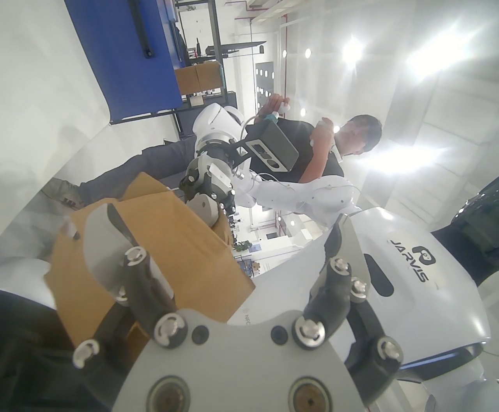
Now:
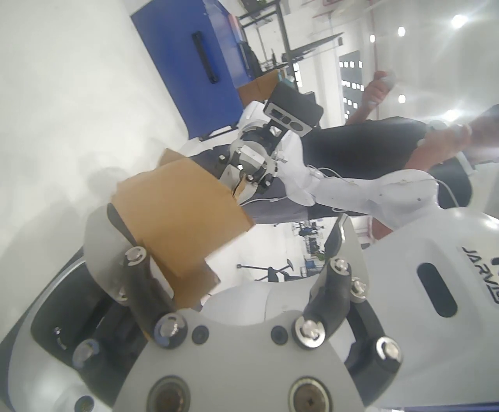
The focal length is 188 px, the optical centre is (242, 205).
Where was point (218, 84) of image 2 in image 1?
[153, 59]
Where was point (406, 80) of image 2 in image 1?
[307, 98]
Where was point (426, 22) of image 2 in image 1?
[328, 49]
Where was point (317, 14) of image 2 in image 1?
[240, 16]
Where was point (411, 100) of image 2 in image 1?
[309, 114]
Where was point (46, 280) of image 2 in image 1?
out of view
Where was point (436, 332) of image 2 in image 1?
[381, 309]
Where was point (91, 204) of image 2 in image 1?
out of view
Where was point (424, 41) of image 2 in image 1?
[324, 66]
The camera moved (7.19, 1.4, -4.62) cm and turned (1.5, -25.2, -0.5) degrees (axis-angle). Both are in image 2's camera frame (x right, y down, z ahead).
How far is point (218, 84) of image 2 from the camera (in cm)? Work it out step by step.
In image 1: (153, 59)
Lens distortion: too large to triangulate
Depth ≈ 59.1 cm
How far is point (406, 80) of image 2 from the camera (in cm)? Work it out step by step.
In image 1: (307, 98)
Lens distortion: too large to triangulate
Depth ≈ 387.6 cm
